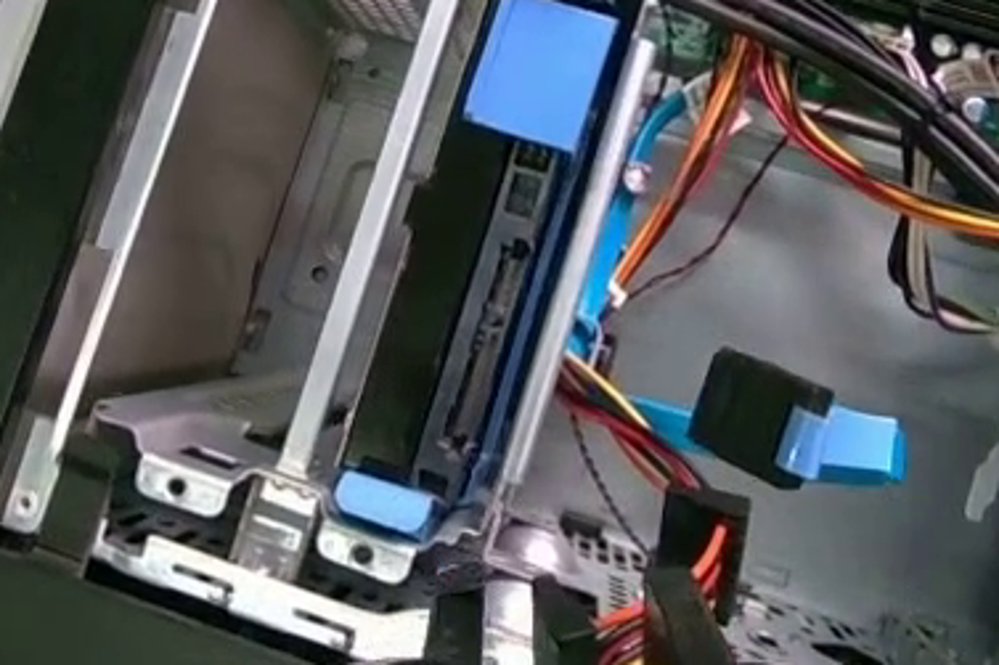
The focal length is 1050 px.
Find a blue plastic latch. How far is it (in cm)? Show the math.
Location: (364, 499)
Edges: (335, 488), (431, 519)
Apparent span = √((431 − 335)² + (519 − 488)²) = 101 px
Physical span ≈ 1.8 cm
Depth = focal length × physical span / apparent span = 1050 × 1.8 / 101 = 18.7 cm
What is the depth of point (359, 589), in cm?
18.7
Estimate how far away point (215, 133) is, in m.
0.273
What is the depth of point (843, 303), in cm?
34.3
